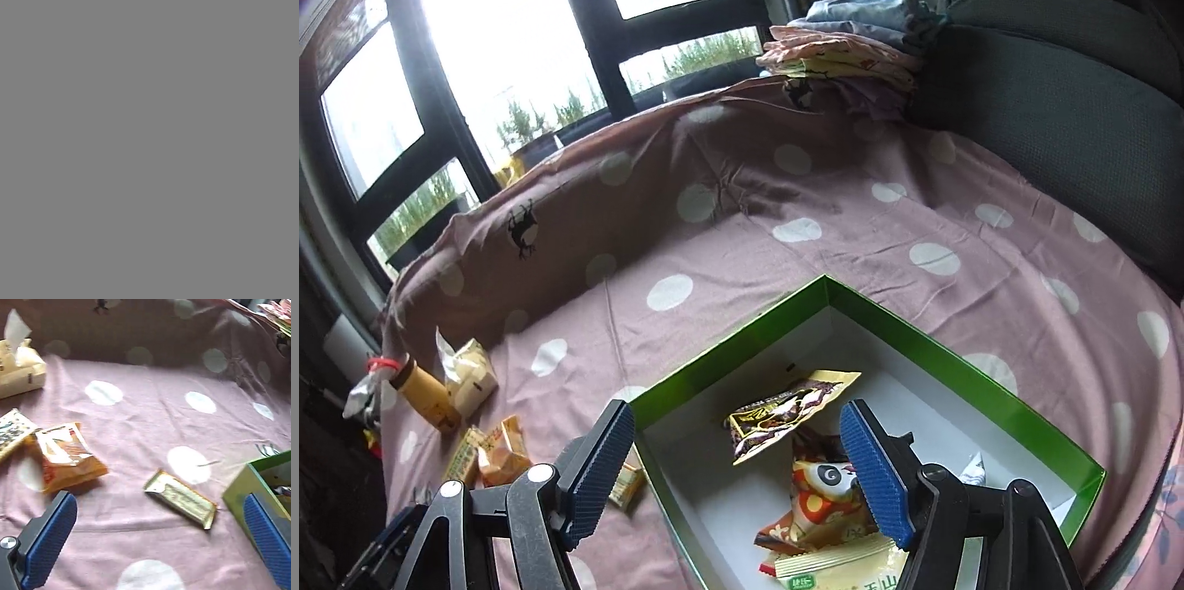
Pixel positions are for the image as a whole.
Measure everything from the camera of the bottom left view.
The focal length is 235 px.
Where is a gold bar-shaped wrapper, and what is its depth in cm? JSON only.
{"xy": [181, 498], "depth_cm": 27.9}
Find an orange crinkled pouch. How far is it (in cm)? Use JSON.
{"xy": [68, 458], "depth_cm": 24.3}
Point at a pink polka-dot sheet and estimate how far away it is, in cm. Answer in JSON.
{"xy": [124, 394], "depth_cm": 41.8}
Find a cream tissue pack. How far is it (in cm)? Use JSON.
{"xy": [19, 368], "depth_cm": 30.1}
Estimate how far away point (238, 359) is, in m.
0.613
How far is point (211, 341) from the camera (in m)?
0.600
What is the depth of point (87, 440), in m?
0.311
